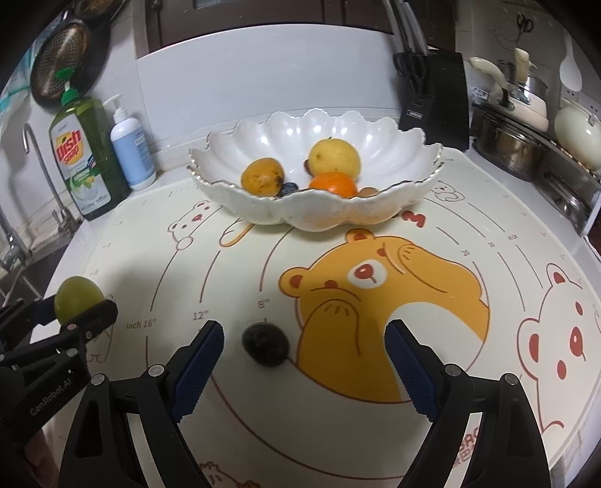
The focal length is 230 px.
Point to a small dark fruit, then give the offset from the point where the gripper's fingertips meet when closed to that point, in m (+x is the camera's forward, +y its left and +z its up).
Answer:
[266, 344], offset (-0.008, 0.022, -0.011)

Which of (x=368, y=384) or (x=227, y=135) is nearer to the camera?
(x=368, y=384)

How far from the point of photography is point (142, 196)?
311mm

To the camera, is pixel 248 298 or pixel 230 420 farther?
pixel 248 298

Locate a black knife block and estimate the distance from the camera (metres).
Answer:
(436, 98), 0.295 metres

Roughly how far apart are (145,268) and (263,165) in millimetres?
161

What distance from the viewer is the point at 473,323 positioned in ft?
0.45

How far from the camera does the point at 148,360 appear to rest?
131mm

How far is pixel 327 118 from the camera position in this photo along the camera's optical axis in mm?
323

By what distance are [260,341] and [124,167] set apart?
1.288 ft

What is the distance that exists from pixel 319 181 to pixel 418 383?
17.7 centimetres

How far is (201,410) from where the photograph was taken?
110 mm

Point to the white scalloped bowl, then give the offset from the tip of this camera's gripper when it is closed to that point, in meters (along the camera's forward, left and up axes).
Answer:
(376, 220), offset (0.045, -0.056, 0.067)

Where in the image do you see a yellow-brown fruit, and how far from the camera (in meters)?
(262,176), 0.214 meters

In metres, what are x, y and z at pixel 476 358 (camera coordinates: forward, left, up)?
(0.119, -0.122, -0.071)

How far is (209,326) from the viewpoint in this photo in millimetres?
99

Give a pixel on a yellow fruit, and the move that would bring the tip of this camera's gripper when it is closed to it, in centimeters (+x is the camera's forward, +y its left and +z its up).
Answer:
[334,157], offset (8.3, -3.0, 13.7)

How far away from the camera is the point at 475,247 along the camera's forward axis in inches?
7.58

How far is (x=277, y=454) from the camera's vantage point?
9.3 cm

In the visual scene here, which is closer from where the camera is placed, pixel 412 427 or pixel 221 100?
pixel 412 427

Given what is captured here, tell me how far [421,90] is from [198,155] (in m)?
0.40

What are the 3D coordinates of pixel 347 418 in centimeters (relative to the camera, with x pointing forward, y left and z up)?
(10.7, -2.5, -9.0)
